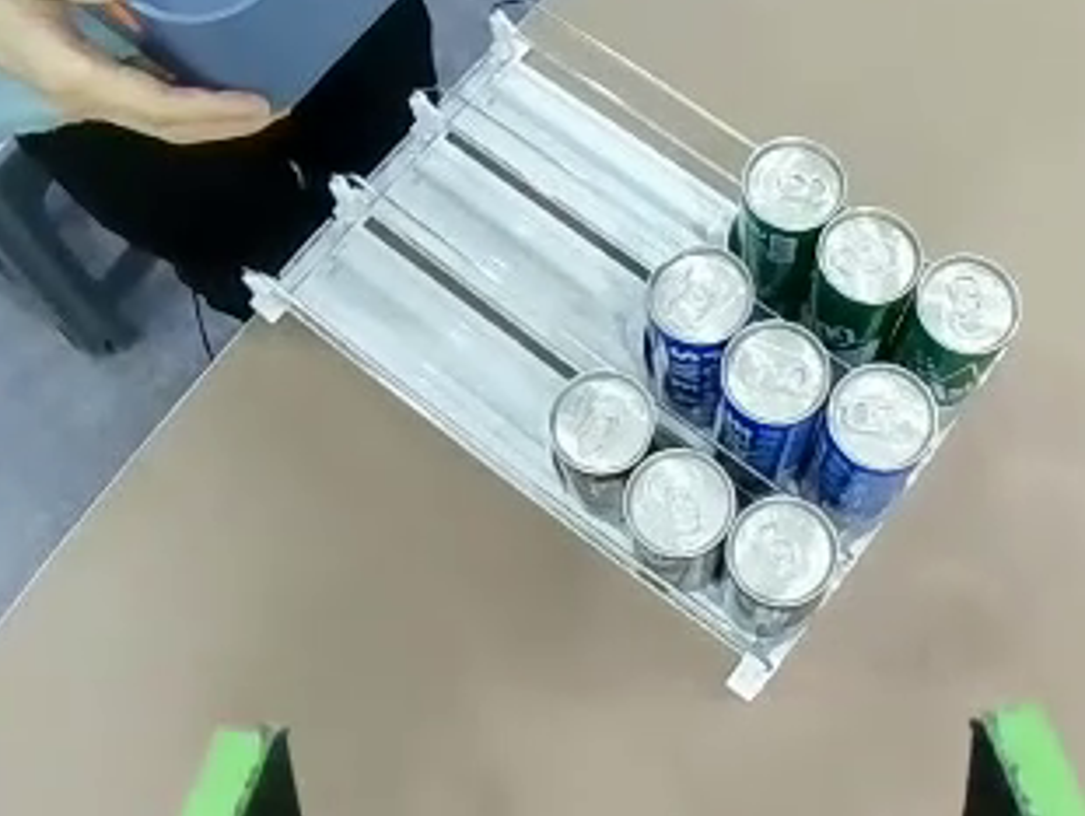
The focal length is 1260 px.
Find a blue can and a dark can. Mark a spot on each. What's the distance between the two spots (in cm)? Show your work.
Blue can: at (883, 418), depth ≈ 56.9 cm
Dark can: at (866, 250), depth ≈ 59.9 cm
Offset across the image ≈ 7.9 cm
Depth offset = 59.9 − 56.9 = 3.0 cm
Distance = √(offset across the image² + depth offset²) = √(7.9² + 3.0²) = 8.5 cm
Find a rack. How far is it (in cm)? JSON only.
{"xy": [477, 271], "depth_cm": 75.0}
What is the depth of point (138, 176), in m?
0.856
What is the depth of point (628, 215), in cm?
76.0
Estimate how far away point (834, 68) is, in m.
0.798
